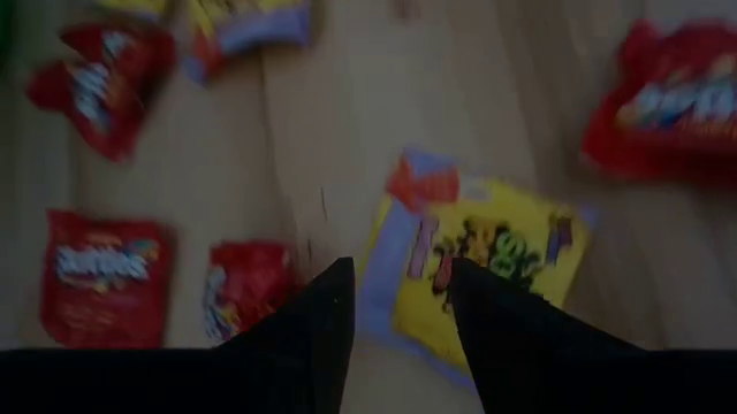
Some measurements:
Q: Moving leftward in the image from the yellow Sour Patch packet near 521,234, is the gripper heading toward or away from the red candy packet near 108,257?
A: toward
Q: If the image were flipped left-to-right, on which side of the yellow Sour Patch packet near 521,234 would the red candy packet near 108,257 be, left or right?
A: right
